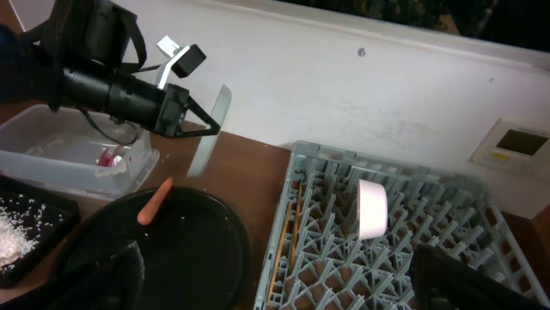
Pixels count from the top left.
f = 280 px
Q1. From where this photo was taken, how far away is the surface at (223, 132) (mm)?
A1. roughly 902 mm

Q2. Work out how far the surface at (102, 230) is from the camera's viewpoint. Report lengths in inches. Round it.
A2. roughly 23 in

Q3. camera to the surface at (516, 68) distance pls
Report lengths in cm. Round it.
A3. roughly 56 cm

